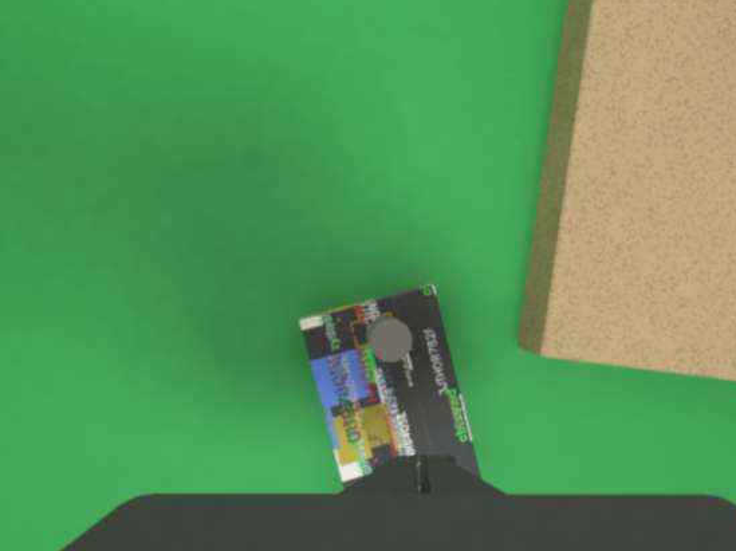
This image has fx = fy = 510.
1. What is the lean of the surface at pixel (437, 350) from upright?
Around 90 deg.
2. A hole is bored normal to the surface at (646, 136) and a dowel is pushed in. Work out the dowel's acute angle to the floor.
Around 90 deg.
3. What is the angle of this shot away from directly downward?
Around 4 deg.
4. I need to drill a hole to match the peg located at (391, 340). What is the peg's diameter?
Around 0.6 in.
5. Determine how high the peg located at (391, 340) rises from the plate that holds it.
Around 0.7 in.
